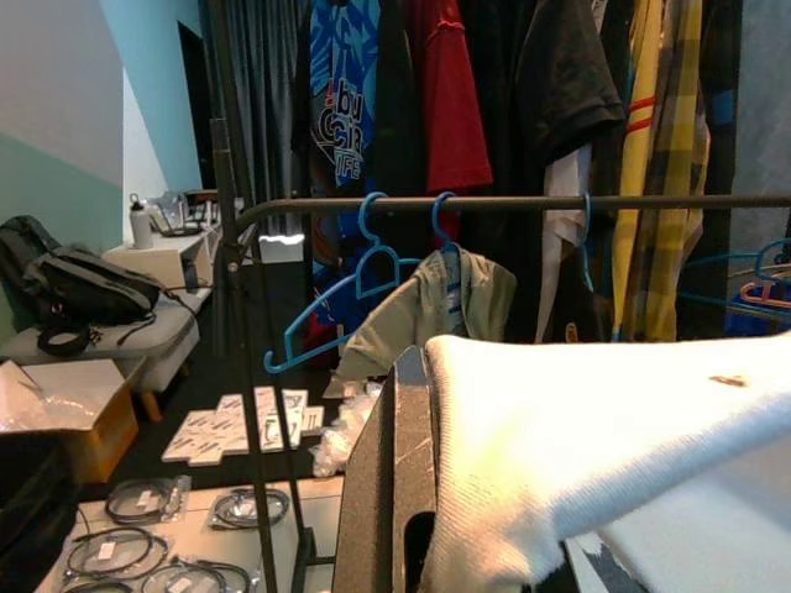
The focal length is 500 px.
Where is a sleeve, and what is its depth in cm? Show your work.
Pixel: (566, 95)
Edge pixels: (516, 91), (605, 63)
Apparent size = sqrt((605 - 516)**2 + (91 - 63)**2) = 93 px
Physical size ~ 11.6 cm
Depth = focal length * physical size / apparent size = 500 * 11.6 / 93 = 62.4 cm
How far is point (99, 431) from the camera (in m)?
1.35
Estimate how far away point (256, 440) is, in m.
0.68
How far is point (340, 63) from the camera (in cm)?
72.6
